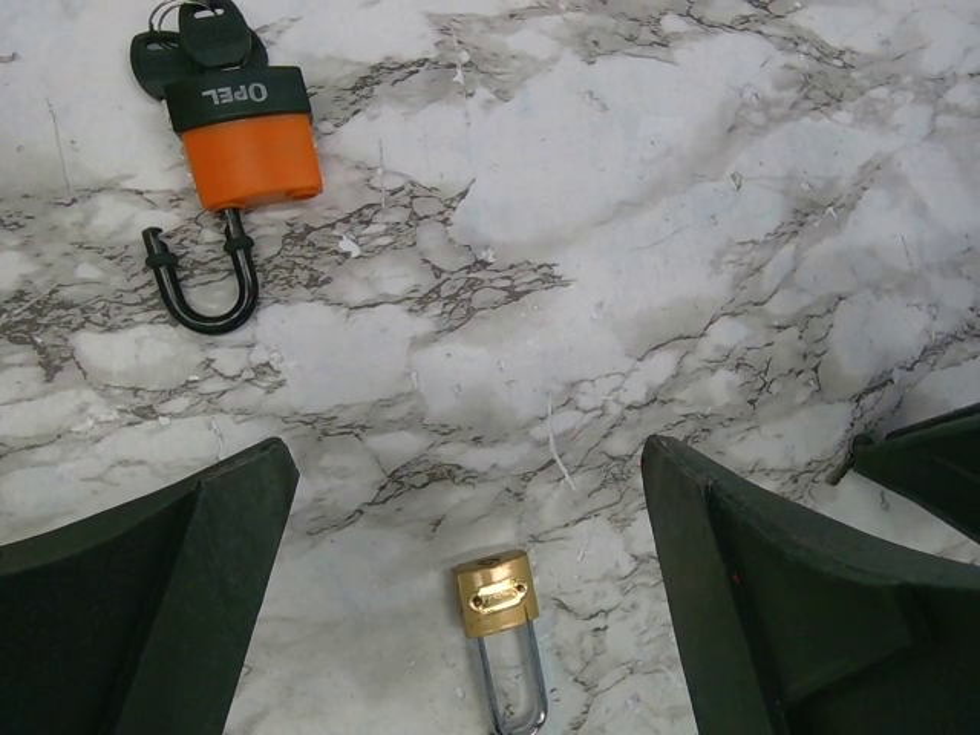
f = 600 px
Query: Would the centre of the photo get closer to the key at (x=216, y=34) if the key at (x=216, y=34) were nudged slightly leftward? Format: JSON
Result: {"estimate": "no"}
Query: Suppose the image is mirrored top-to-bottom; is the brass padlock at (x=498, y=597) then positioned higher in it than the key at (x=216, y=34)? Format: JSON
Result: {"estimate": "yes"}
Query: If my eyes are on the brass padlock and I'm where the camera is, should I glance right or left to spot the key at (x=216, y=34)? Format: JSON
Result: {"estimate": "left"}
